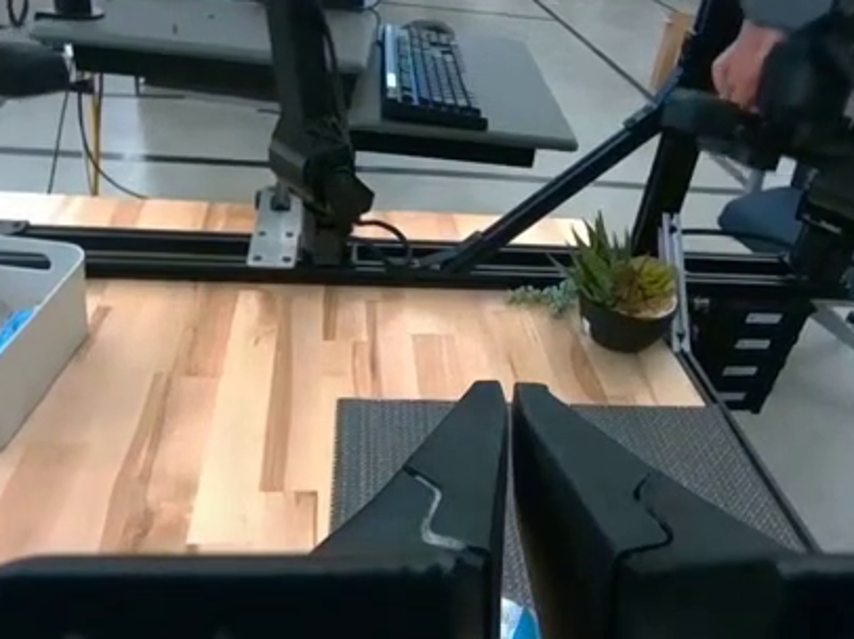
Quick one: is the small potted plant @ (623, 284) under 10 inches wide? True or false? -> True.
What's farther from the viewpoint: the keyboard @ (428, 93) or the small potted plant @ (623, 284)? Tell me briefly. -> It would be the keyboard.
